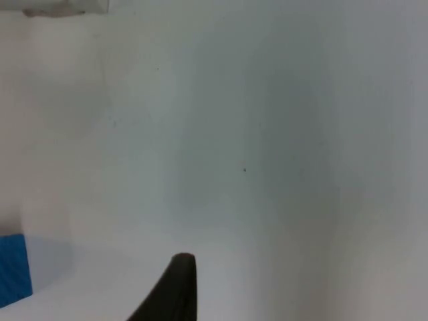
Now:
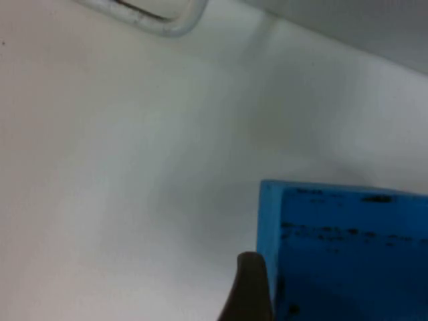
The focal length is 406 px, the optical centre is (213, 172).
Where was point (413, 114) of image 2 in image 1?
[36, 185]
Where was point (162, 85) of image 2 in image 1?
out of view
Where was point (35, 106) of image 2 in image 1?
out of view
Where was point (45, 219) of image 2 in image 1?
out of view
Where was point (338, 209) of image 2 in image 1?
out of view
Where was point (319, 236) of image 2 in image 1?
out of view
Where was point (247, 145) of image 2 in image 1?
out of view
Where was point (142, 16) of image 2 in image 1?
out of view
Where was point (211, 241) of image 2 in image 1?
out of view
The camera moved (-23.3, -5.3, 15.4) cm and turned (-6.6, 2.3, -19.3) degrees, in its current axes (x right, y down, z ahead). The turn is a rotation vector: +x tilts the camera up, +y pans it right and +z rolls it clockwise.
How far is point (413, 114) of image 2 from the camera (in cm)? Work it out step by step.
In image 1: (36, 185)
Lens distortion: small
Corrected for the turn = (36, 185) rotated by (6.6, -2.3, 19.3) degrees = (28, 75)
Parallax in x = 28 − 413 = -385 px
Pixels from centre = 28 − 213 = -185 px
Depth = (focal length × move right − pixels from centre × move ahead) ÷ parallax = (406 × (-23.3) − (-185) × 15.4) ÷ (-385) = (-9459.8 − (-2849)) ÷ (-385) = -6610.8 ÷ (-385) = 17.2 cm
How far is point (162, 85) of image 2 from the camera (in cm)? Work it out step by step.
In image 1: out of view, so can't triangulate
Depth by eye ≈ 17.7 cm
